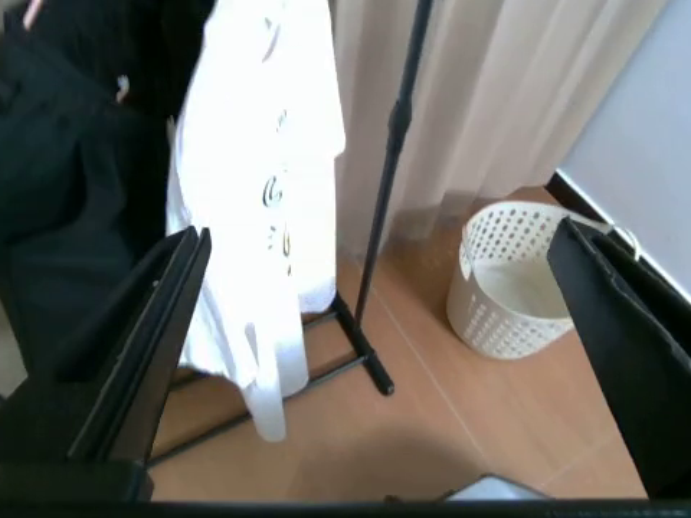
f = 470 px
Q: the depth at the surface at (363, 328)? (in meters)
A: 1.45 m
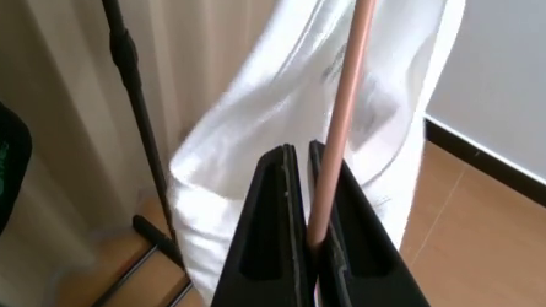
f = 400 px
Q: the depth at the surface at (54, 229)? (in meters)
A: 0.94 m
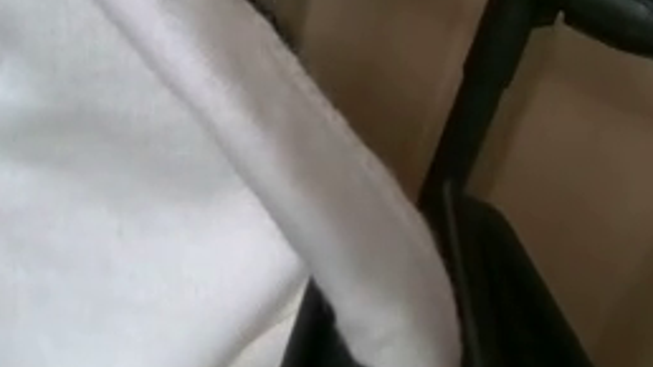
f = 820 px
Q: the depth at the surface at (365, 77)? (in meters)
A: 0.64 m
